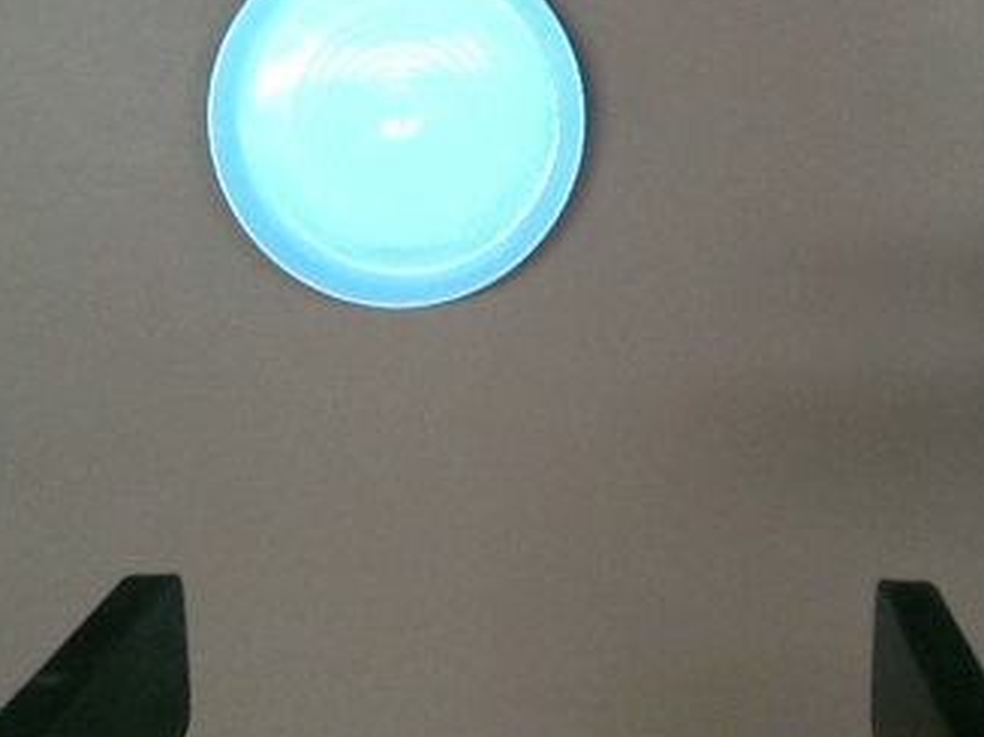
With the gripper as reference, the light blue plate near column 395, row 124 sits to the left.
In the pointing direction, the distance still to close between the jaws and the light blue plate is 42.4cm.
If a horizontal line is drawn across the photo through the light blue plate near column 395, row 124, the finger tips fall below it.
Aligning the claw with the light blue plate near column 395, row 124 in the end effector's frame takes 9.3cm left and 6.5cm up.
